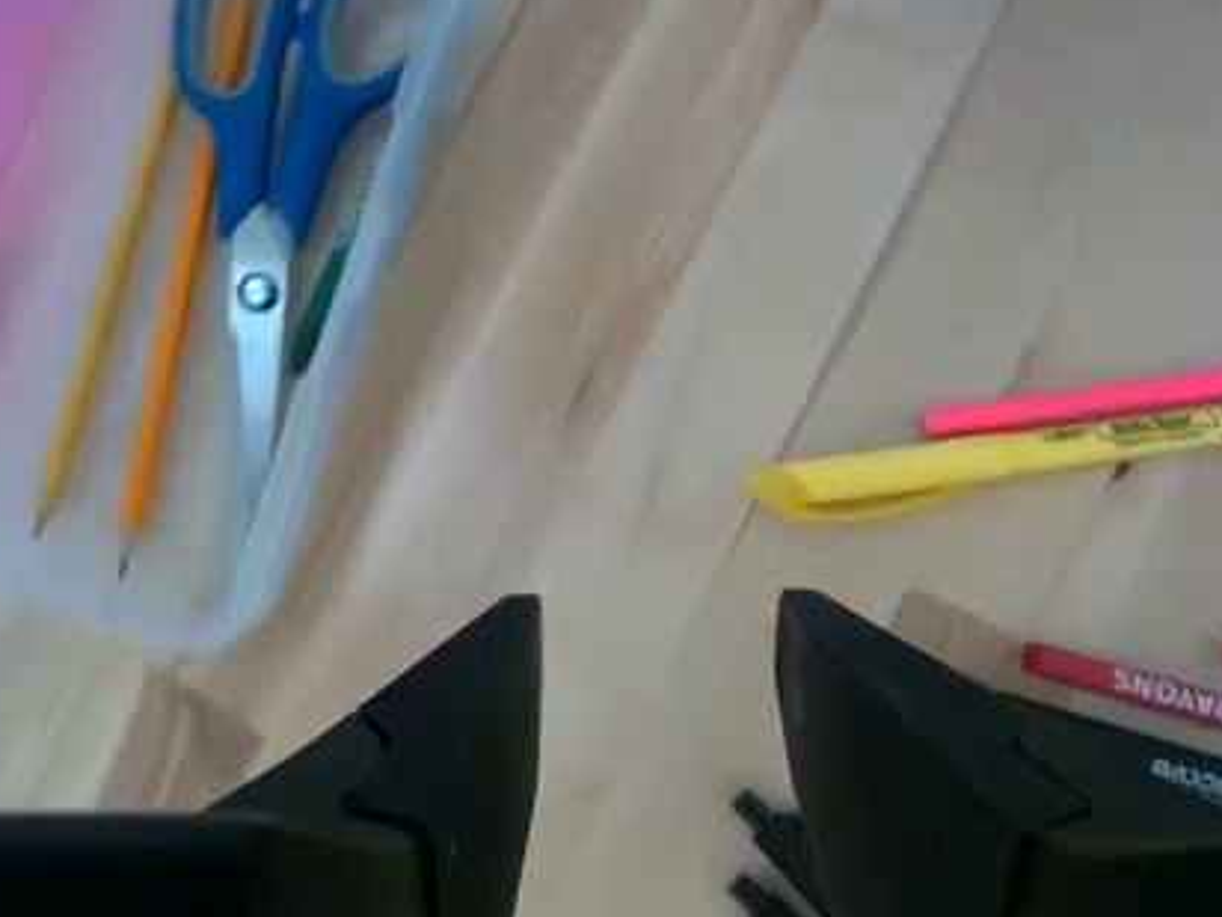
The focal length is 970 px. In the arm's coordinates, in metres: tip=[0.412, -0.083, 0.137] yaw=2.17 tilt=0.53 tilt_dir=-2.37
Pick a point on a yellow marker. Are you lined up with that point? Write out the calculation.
Yellow marker: pixel (1045, 461)
Where the gripper would land: (673, 643)
Error right in the image: about 0.092 m
Error up in the image: about 0.044 m
Image right, in the arm's axes = (cos(yaw), sin(yaw)) = (cos(2.17), sin(2.17)) = (-0.564, 0.826)
Image up, in the arm's axes = (-sin(yaw), cos(yaw)) = (-0.826, -0.564)
Move = error right * image right + error up * image up = 0.092 * (-0.564, 0.826) + 0.044 * (-0.826, -0.564) = (-0.088, 0.051) m
New position = tip + move = (0.412, -0.083) + (-0.088, 0.051) = (0.324, -0.032) m
Length of the move = sqrt((-0.088)^2 + 0.051^2) = 0.102 m
Lined up (within 0.02 m)? 0.102 >= 0.02, so no
